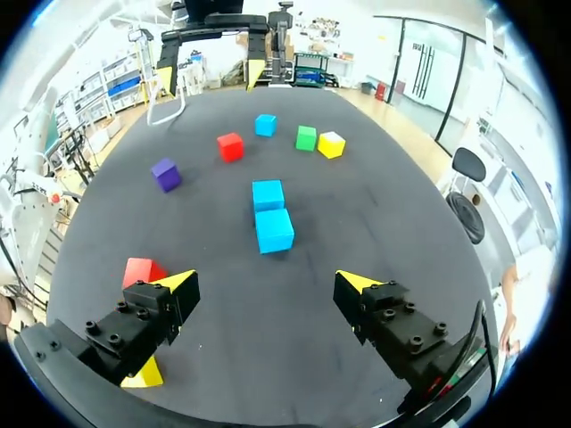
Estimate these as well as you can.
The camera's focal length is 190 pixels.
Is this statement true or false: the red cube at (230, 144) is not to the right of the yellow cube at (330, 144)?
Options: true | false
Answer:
true
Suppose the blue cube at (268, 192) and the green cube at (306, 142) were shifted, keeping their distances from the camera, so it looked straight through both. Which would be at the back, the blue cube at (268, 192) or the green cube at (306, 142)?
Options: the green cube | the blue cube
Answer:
the green cube
